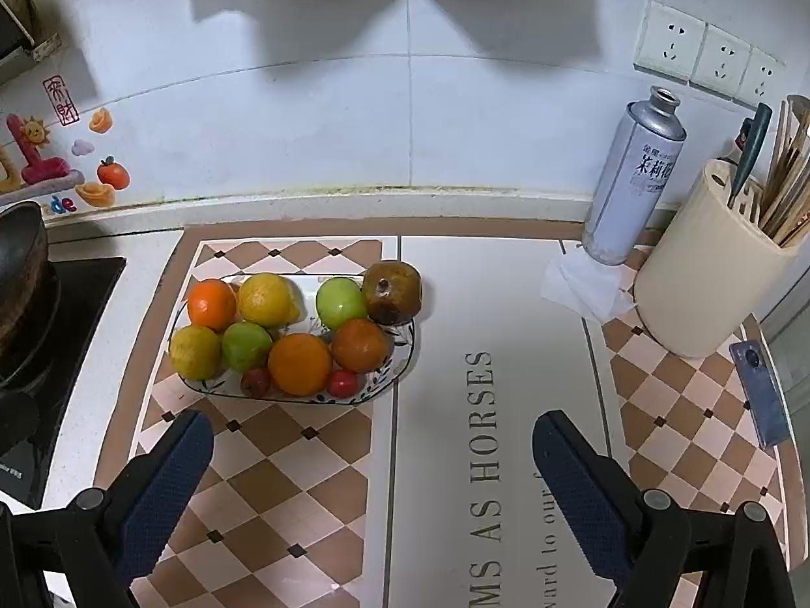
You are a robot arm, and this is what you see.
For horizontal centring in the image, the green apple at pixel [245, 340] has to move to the right.
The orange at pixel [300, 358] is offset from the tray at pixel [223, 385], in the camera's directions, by 9.3 cm to the right, 3.7 cm up and 3.6 cm back.
